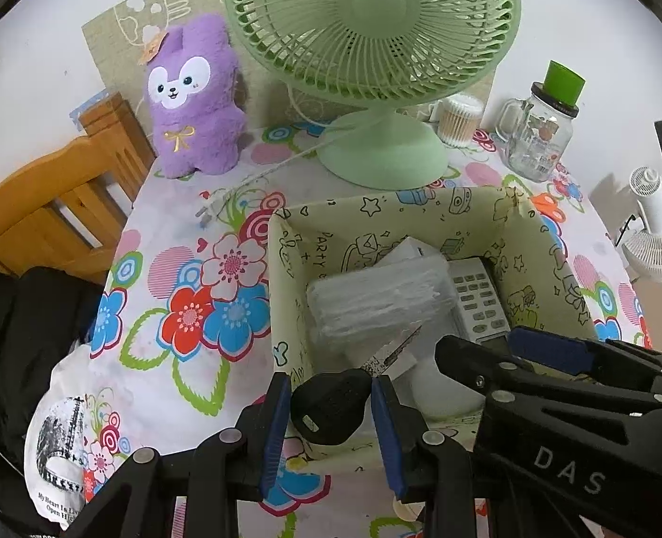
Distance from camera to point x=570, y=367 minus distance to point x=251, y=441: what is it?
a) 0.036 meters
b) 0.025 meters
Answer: a) 0.036 meters
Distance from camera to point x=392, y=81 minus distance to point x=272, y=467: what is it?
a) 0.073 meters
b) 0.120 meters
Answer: b) 0.120 meters
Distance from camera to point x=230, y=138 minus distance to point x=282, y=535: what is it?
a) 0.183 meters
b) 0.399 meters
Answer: a) 0.183 meters
